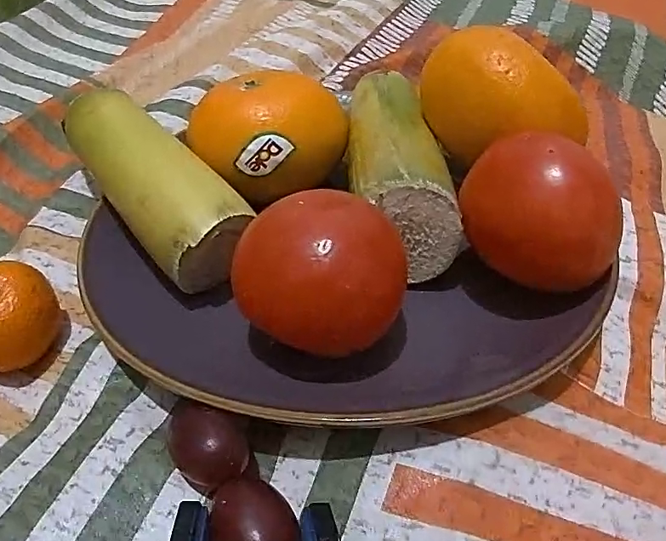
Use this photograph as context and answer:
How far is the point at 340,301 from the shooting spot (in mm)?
124

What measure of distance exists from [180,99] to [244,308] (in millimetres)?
168

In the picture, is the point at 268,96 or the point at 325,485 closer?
the point at 325,485

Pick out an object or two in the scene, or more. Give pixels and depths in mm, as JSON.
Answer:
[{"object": "dark red fruit", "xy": [256, 532], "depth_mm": 101}, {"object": "purple plate", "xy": [435, 358], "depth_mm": 144}]

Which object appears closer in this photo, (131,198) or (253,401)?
(253,401)

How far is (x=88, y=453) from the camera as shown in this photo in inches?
5.03

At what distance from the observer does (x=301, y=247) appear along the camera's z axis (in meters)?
0.126

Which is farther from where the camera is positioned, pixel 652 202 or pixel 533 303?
pixel 652 202

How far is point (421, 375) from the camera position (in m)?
0.137

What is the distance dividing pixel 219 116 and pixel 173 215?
52mm

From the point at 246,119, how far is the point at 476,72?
83 millimetres

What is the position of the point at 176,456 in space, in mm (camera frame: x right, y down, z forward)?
(-38, 45, 120)

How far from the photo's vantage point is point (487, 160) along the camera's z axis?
0.497ft

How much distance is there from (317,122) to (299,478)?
12.5 cm

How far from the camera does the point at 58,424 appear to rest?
0.136 m

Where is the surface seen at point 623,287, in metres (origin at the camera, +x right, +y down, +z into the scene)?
(0.108, 0.000, 0.175)

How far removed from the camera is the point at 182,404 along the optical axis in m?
0.129

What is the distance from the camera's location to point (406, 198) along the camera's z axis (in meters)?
0.155
